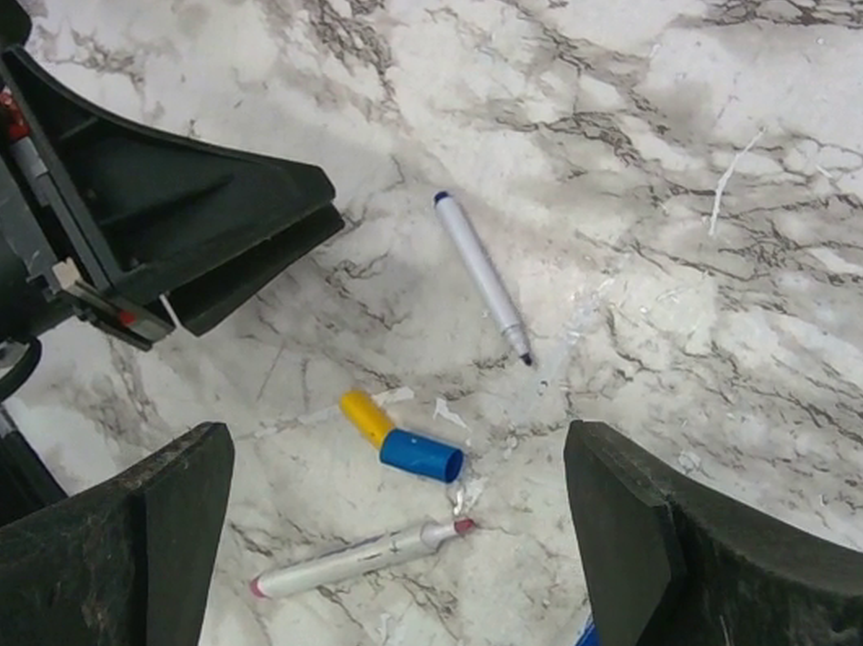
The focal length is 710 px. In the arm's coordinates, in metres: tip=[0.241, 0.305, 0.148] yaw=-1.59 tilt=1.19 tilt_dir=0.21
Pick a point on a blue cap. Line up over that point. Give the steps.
Blue cap: pixel (409, 451)
Where the gripper would land: (585, 478)
Error right in the image ~ -0.066 m
Error up in the image ~ 0.013 m
Image right, in the arm's axes = (cos(yaw), sin(yaw)) = (cos(-1.59), sin(-1.59)) = (-0.019, -1.000)
Image up, in the arm's axes = (-sin(yaw), cos(yaw)) = (1.000, -0.019)
Move = error right * image right + error up * image up = -0.066 * (-0.019, -1.000) + 0.013 * (1.000, -0.019) = (0.014, 0.066) m
Target = tip + move = (0.241, 0.305) + (0.014, 0.066) = (0.255, 0.371) m
Distance to move = sqrt(0.014**2 + 0.066**2) = 0.067 m
Lined up to begin with (within 0.02 m)? 0.067 >= 0.02, so no
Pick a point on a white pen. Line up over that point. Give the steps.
White pen: pixel (453, 218)
Where the gripper would land: (585, 478)
Error right in the image ~ -0.048 m
Error up in the image ~ 0.113 m
Image right, in the arm's axes = (cos(yaw), sin(yaw)) = (cos(-1.59), sin(-1.59)) = (-0.019, -1.000)
Image up, in the arm's axes = (-sin(yaw), cos(yaw)) = (1.000, -0.019)
Move = error right * image right + error up * image up = -0.048 * (-0.019, -1.000) + 0.113 * (1.000, -0.019) = (0.114, 0.046) m
Target = tip + move = (0.241, 0.305) + (0.114, 0.046) = (0.355, 0.351) m
Distance to move = sqrt(0.114**2 + 0.046**2) = 0.123 m
Lined up to begin with (within 0.02 m)? 0.123 >= 0.02, so no
